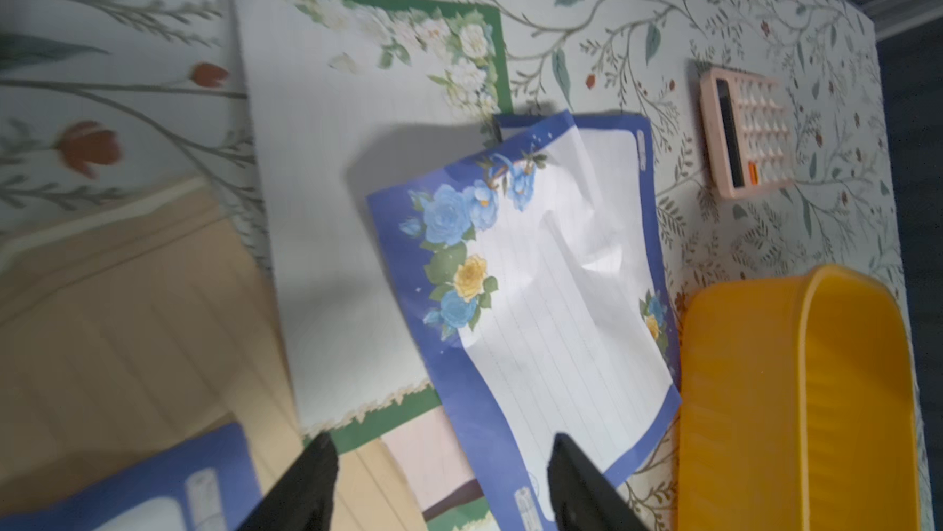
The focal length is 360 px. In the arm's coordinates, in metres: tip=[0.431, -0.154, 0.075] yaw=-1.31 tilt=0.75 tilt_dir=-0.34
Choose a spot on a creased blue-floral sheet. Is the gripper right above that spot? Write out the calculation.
Creased blue-floral sheet: pixel (538, 288)
Going straight down, the gripper lands at: (379, 402)
Gap right in the image ≈ 0.083 m
Gap up in the image ≈ 0.043 m
Image right, in the arm's axes = (cos(yaw), sin(yaw)) = (cos(-1.31), sin(-1.31)) = (0.258, -0.966)
Image up, in the arm's axes = (-sin(yaw), cos(yaw)) = (0.966, 0.258)
Move = gap right × image right + gap up × image up = 0.083 × (0.258, -0.966) + 0.043 × (0.966, 0.258) = (0.063, -0.069) m
Target = tip + move = (0.431, -0.154) + (0.063, -0.069) = (0.494, -0.223) m
Distance to move = √(0.063² + (-0.069)²) = 0.093 m
Lined up (within 0.02 m)? 0.093 ≥ 0.02, so no
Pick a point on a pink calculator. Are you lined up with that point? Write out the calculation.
Pink calculator: pixel (747, 133)
Going straight down, the gripper lands at: (379, 402)
Gap right in the image ≈ 0.272 m
Gap up in the image ≈ 0.151 m
Image right, in the arm's axes = (cos(yaw), sin(yaw)) = (cos(-1.31), sin(-1.31)) = (0.258, -0.966)
Image up, in the arm's axes = (-sin(yaw), cos(yaw)) = (0.966, 0.258)
Move = gap right × image right + gap up × image up = 0.272 × (0.258, -0.966) + 0.151 × (0.966, 0.258) = (0.216, -0.224) m
Target = tip + move = (0.431, -0.154) + (0.216, -0.224) = (0.647, -0.378) m
Distance to move = √(0.216² + (-0.224)²) = 0.311 m
Lined up (within 0.02 m)? 0.311 ≥ 0.02, so no
